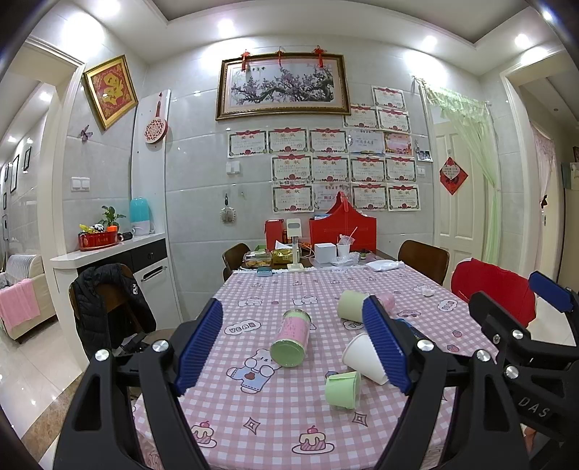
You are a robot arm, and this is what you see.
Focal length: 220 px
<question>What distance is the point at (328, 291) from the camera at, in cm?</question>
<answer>about 76.1 cm</answer>
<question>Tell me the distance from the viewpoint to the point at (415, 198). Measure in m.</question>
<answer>about 1.501 m</answer>
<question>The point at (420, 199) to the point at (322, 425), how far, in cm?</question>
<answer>about 169.1 cm</answer>
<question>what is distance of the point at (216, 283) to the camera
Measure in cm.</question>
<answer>about 160.2 cm</answer>
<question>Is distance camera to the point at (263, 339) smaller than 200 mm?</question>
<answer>no</answer>
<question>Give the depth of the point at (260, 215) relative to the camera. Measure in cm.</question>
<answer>about 152.6 cm</answer>
